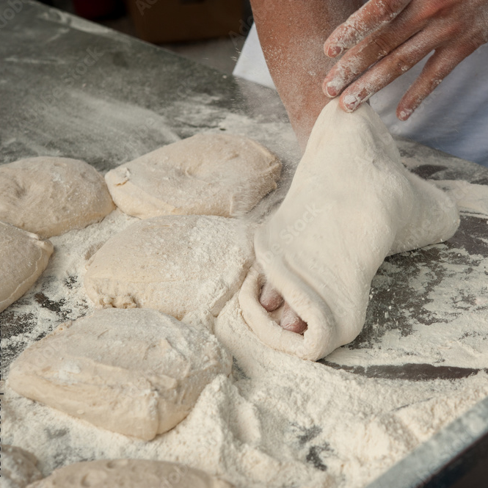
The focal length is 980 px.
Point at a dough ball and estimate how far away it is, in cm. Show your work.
Location: (120, 370)
Endpoints: (10, 373), (230, 368)
Apparent span = √((230 - 10)² + (373 - 368)²) = 220 px
Actual span ≈ 22.5 cm
Depth = focal length × actual span / apparent span = 980 × 22.5 / 220 = 100.2 cm
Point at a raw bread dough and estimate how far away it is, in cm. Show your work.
Location: (340, 231)
Endpoints: (279, 348), (391, 136)
Apparent span = √((391 - 279)² + (348 - 136)²) = 240 px
Actual span ≈ 27.6 cm
Depth = focal length × actual span / apparent span = 980 × 27.6 / 240 = 112.7 cm
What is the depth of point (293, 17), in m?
1.258
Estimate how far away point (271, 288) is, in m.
1.111
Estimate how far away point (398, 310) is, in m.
1.138
